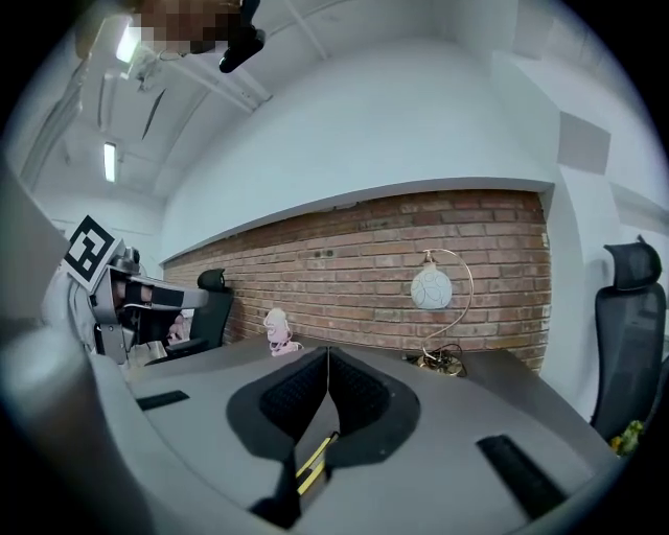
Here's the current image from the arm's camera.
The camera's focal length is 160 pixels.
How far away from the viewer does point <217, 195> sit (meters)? 1.133m
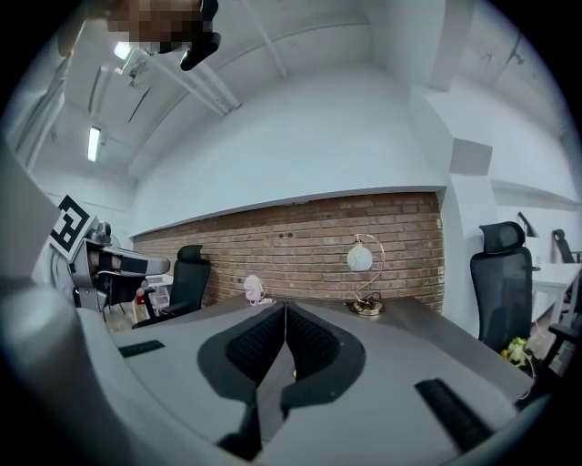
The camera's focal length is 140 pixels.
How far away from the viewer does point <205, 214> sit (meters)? 1.126m
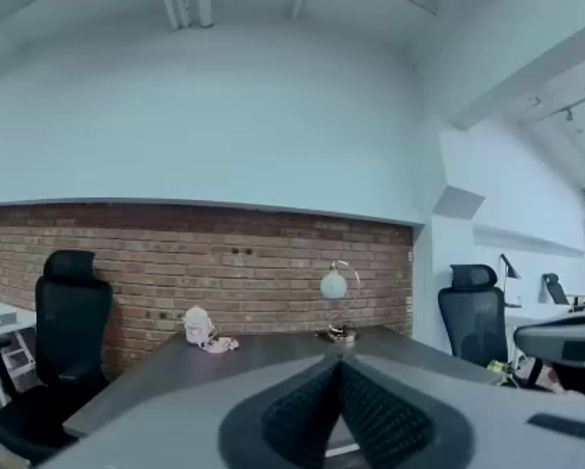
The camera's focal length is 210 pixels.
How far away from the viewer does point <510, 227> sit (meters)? 1.320m
